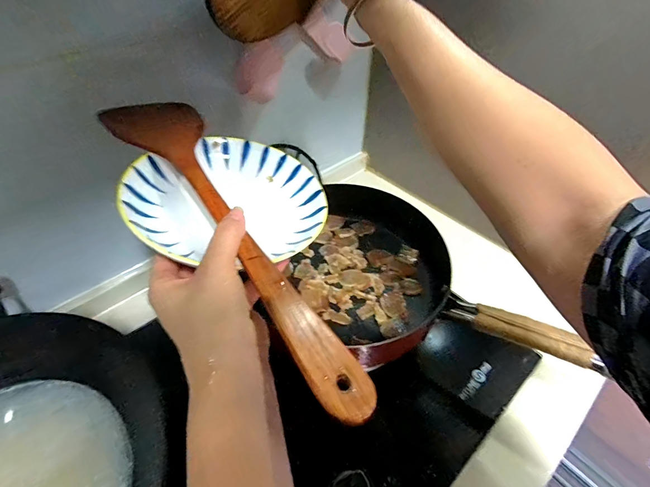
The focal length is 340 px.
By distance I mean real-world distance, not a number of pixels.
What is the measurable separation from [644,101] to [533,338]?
18.60 inches

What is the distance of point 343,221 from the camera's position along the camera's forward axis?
22.20 inches

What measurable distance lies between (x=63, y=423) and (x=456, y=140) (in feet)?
1.526

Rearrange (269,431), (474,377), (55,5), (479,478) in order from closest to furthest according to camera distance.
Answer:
(269,431) → (479,478) → (474,377) → (55,5)

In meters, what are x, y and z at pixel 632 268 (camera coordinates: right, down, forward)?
(0.164, 0.013, 0.181)

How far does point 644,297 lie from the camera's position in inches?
6.81

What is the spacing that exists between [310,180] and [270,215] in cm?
5.5

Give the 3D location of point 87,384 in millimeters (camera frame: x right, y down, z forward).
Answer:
(-260, 155, 373)

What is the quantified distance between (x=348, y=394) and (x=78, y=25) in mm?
822

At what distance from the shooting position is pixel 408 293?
477mm

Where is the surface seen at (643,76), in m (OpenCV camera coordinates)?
(0.490, -0.258, 0.523)

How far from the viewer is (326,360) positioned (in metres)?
0.209

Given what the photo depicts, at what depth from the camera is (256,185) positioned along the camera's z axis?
36.8 cm

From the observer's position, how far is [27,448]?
1.103 ft

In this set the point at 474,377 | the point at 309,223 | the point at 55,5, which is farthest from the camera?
the point at 55,5

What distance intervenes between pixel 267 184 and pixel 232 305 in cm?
17.6

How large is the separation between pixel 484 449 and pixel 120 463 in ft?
1.332

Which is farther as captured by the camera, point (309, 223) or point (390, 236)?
point (390, 236)

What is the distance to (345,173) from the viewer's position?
2.683 feet

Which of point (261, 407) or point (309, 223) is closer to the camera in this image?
point (261, 407)

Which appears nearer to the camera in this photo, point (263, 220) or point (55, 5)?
point (263, 220)

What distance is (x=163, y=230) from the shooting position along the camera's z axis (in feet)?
0.961

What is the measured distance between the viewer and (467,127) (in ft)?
0.848
